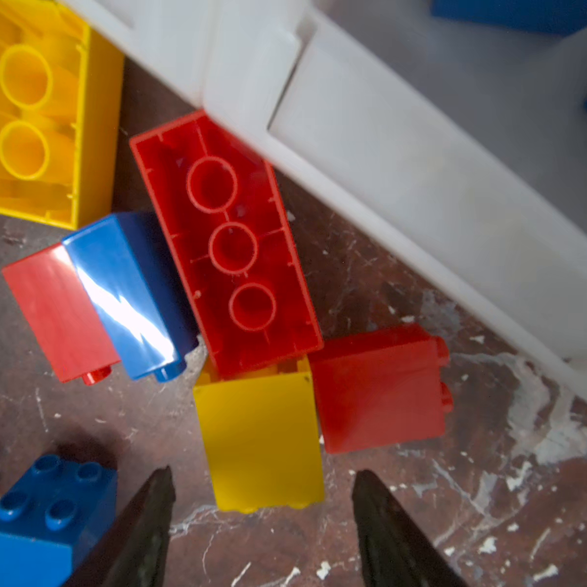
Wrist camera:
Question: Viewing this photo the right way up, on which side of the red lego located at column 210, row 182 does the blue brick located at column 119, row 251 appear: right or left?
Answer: Left.

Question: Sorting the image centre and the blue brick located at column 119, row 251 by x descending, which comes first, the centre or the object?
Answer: The centre.

